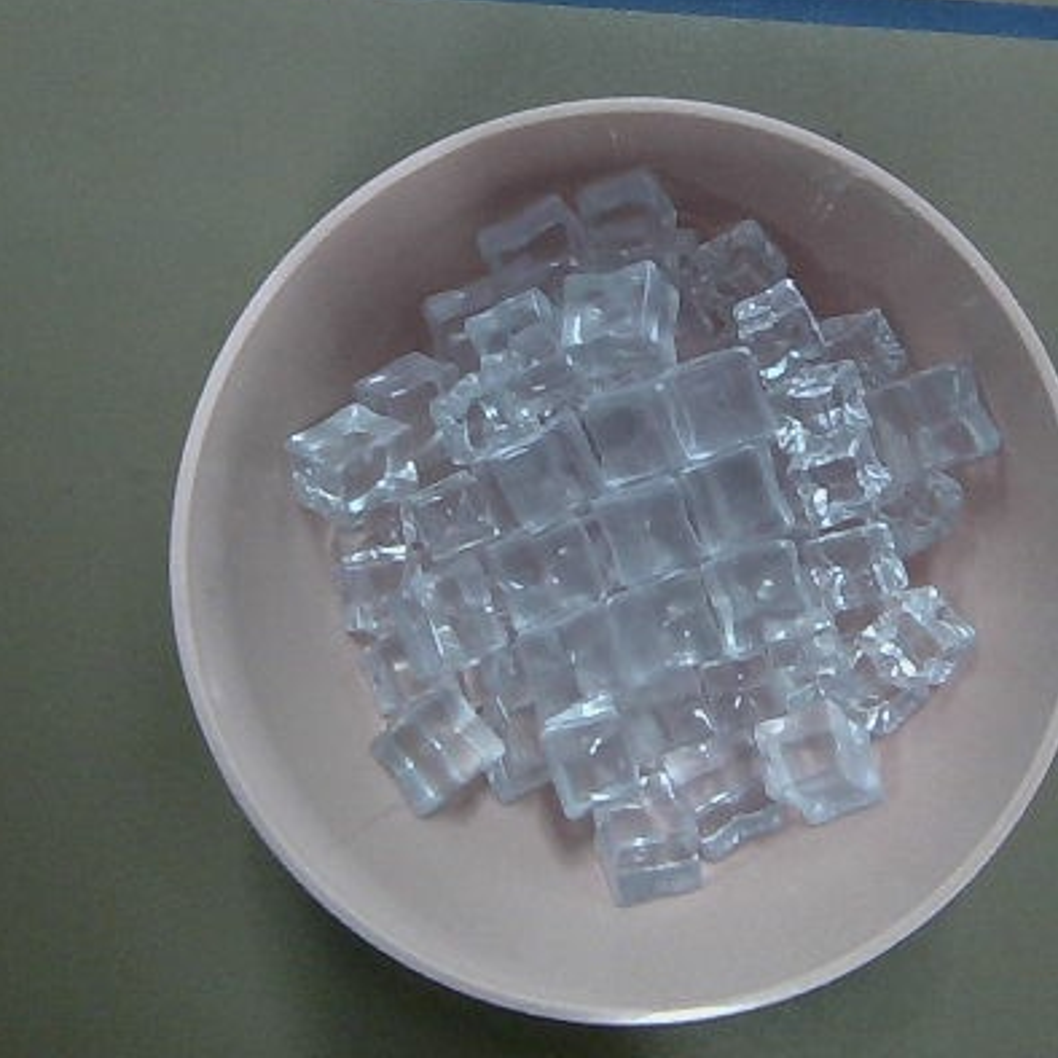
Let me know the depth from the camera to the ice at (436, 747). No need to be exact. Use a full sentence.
The ice at (436, 747) appears at a camera distance of 32 cm.
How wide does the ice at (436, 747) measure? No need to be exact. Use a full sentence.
The real width of the ice at (436, 747) is roughly 3 cm.
